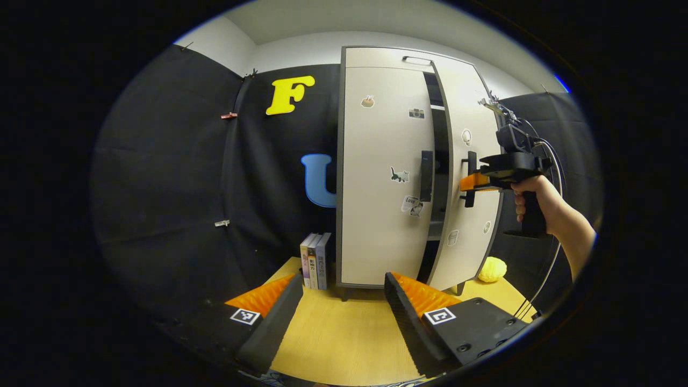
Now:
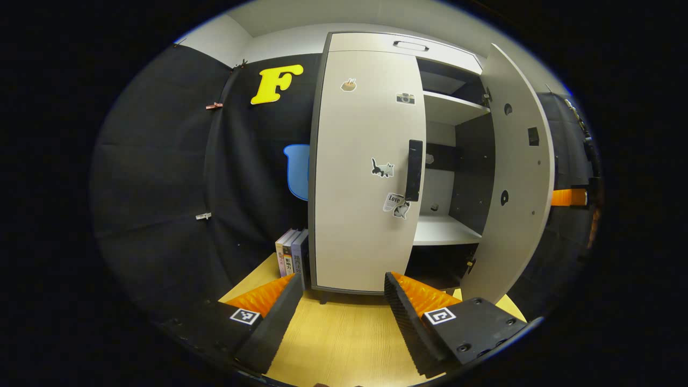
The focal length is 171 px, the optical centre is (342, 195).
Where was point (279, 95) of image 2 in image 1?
[294, 107]
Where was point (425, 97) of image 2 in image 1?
[433, 110]
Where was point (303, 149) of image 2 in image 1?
[321, 159]
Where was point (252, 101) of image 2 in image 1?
[268, 111]
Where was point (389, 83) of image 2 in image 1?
[402, 99]
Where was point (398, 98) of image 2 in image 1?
[410, 113]
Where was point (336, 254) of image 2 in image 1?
[361, 252]
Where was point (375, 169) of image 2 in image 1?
[393, 175]
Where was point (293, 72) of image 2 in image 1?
[305, 83]
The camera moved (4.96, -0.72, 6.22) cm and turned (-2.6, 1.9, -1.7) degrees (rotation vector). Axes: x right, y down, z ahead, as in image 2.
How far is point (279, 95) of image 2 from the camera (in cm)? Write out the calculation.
Same point in image 1: (294, 107)
Lens distortion: too large to triangulate
Depth ≈ 71.6 cm
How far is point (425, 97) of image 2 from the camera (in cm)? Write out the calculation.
Same point in image 1: (433, 110)
Lens distortion: too large to triangulate
Depth ≈ 36.4 cm
